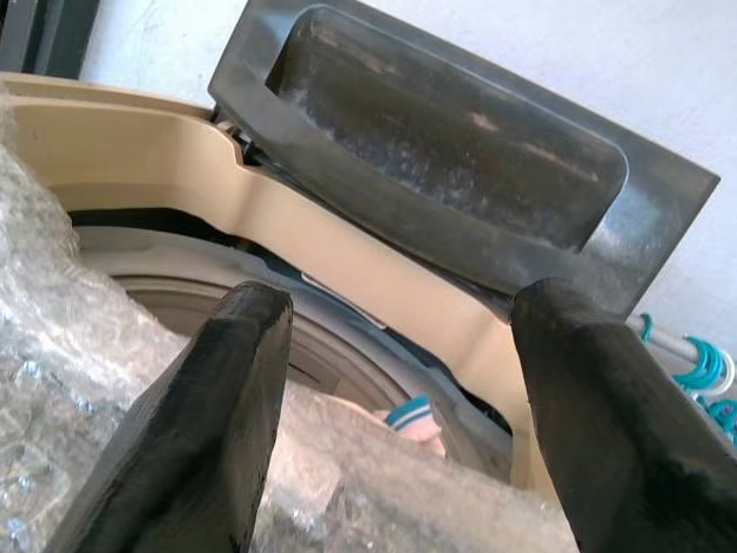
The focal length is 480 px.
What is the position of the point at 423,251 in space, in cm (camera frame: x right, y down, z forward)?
(4.8, -2.3, 41.9)

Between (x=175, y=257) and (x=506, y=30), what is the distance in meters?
0.425

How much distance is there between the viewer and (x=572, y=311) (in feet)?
0.271

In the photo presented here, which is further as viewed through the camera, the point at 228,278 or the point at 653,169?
the point at 228,278

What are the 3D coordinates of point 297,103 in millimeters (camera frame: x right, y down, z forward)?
(-68, -164, 451)

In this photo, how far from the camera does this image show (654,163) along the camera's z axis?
1.177ft

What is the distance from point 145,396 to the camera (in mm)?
64

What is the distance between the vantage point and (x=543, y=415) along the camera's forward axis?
0.285 feet

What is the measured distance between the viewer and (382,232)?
1.402 feet

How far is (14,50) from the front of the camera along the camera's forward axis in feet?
2.268

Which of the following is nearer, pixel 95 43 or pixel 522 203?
pixel 522 203

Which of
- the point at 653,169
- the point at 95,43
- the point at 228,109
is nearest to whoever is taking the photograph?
the point at 653,169

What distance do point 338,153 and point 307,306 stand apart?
157 mm

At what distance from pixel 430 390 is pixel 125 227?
0.325 m

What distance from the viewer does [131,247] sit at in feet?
1.477

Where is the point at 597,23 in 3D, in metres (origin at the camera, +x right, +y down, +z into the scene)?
(0.238, -0.264, 0.496)

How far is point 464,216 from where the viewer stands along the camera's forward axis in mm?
410

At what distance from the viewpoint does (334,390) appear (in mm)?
474

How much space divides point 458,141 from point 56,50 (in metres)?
0.636

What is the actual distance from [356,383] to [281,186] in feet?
0.673

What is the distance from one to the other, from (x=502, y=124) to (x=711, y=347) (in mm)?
271

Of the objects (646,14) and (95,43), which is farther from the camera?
(95,43)

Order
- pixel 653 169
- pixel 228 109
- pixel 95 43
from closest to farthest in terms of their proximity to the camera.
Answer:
pixel 653 169 < pixel 228 109 < pixel 95 43
